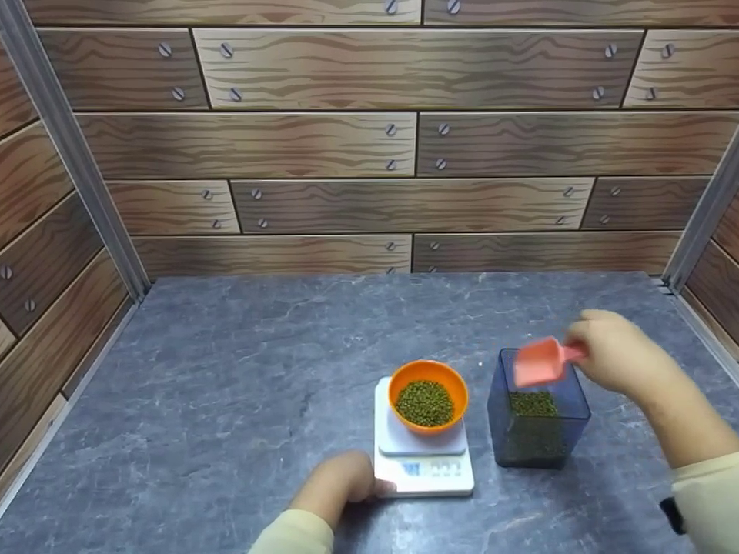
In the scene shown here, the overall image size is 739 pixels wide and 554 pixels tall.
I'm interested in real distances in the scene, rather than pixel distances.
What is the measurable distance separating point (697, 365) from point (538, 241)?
36.3 centimetres

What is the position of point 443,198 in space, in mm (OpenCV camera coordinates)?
(147, -156, 814)

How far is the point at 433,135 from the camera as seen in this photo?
737mm

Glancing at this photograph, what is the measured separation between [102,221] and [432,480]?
2.482 ft

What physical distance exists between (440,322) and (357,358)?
0.180 m

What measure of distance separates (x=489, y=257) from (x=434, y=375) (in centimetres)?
38.1

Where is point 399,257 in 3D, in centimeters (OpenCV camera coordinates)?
(6.8, -4.4, 91.5)

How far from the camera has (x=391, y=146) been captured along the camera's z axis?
754 mm

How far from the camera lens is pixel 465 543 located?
20.55 inches

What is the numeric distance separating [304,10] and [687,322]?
2.963 ft

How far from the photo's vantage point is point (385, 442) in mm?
598

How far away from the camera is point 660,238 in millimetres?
882

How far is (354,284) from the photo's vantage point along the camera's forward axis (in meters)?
0.910

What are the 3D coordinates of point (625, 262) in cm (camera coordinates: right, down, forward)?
(58.8, -3.3, 92.5)

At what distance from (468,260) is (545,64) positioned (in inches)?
16.13

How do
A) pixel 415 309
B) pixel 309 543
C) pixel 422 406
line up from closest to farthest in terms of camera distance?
pixel 309 543
pixel 422 406
pixel 415 309

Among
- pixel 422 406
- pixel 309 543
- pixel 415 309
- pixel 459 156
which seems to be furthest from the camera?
pixel 415 309

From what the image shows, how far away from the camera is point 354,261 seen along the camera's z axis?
92.8 centimetres

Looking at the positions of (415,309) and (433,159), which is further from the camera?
(415,309)

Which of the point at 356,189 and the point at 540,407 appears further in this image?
the point at 356,189

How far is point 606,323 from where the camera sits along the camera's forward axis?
426 millimetres

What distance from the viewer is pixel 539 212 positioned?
833mm
